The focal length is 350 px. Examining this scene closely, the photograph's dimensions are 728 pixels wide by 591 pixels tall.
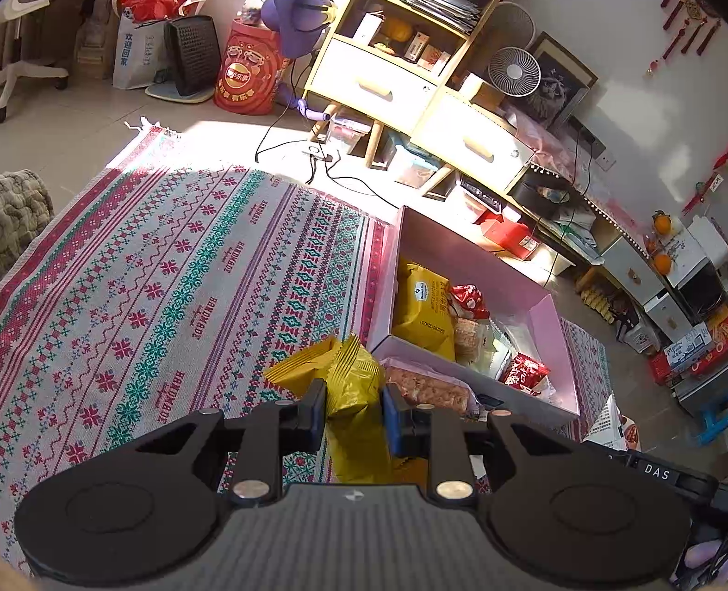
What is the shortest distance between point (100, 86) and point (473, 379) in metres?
1.583

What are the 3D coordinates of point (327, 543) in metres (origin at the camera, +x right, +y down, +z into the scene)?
(-0.006, 0.040, 0.045)

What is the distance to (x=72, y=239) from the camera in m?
0.220

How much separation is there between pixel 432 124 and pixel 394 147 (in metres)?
0.201

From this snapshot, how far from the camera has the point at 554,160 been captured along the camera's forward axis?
0.994 m

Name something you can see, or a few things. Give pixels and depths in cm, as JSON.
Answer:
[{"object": "yellow snack packet", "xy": [351, 387], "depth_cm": 13.0}, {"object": "patterned rug", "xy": [179, 271], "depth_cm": 25.9}]

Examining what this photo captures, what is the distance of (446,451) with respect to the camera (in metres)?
0.075

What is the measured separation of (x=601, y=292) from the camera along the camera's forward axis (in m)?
1.444

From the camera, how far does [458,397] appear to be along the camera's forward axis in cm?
25.5

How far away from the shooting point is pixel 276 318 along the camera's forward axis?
27.8 centimetres

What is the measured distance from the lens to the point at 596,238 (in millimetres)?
1206

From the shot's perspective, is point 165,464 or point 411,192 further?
point 411,192

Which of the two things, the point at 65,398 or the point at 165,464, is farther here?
the point at 65,398

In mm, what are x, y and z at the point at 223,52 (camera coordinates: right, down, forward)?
(-541, -968, 1024)

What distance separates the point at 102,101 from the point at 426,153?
1.227m

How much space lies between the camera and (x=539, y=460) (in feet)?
0.212

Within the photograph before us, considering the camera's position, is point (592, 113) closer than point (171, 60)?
No

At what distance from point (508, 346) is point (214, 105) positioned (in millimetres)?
1255
